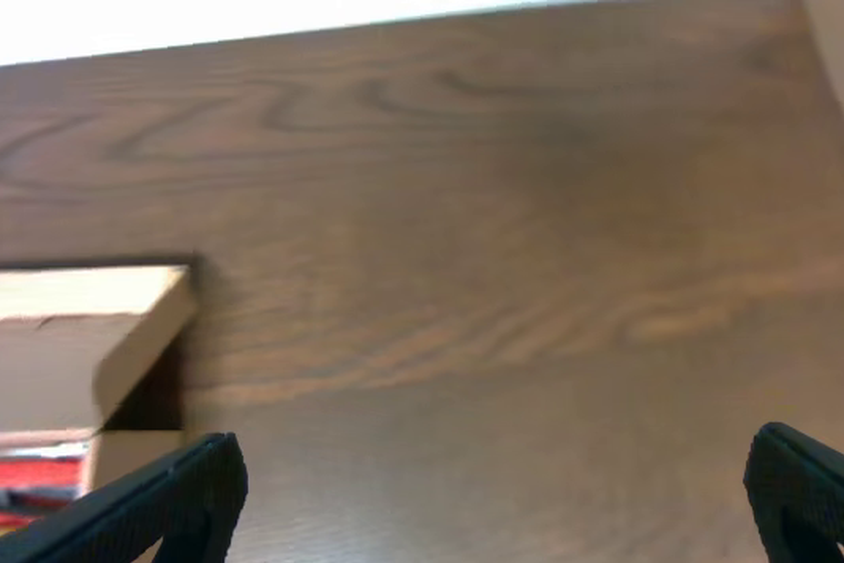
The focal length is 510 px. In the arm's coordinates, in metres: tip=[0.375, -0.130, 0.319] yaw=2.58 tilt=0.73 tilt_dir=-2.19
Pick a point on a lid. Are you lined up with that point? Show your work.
Lid: at (87, 323)
Going straight down, the gripper lands at: (472, 447)
Offset right in the image ≈ -0.300 m
Offset up in the image ≈ 0.088 m
Image right, in the arm's axes = (cos(yaw), sin(yaw)) = (cos(2.58), sin(2.58)) = (-0.846, 0.533)
Image up, in the arm's axes = (-sin(yaw), cos(yaw)) = (-0.533, -0.846)
Move = offset right * image right + offset up * image up = -0.300 * (-0.846, 0.533) + 0.088 * (-0.533, -0.846) = (0.207, -0.234) m
New position = tip + move = (0.375, -0.130) + (0.207, -0.234) = (0.582, -0.364) m
Length of the move = sqrt(0.207^2 + (-0.234)^2) = 0.312 m
Lined up (within 0.02 m)? 0.312 >= 0.02, so no
